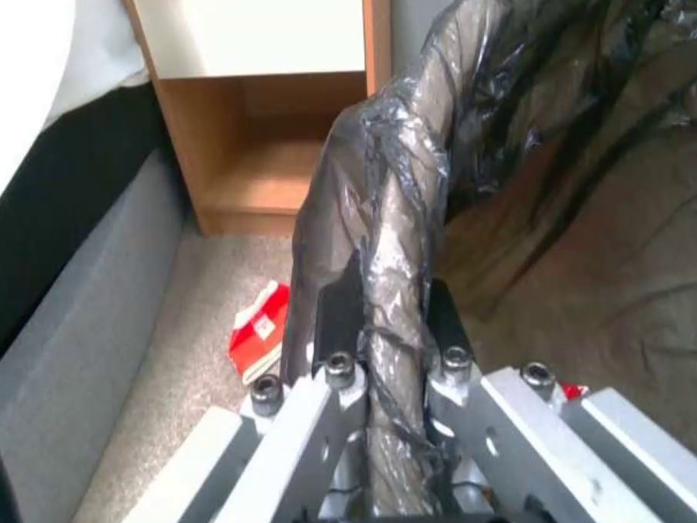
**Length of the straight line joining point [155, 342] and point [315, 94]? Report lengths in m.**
0.575 m.

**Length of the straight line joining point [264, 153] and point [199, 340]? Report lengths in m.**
0.375 m.

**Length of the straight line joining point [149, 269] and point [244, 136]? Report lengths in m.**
0.359 m.

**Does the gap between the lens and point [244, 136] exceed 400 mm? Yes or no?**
Yes.

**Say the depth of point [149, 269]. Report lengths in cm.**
69.9 cm.

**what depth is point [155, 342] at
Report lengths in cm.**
68.1 cm.

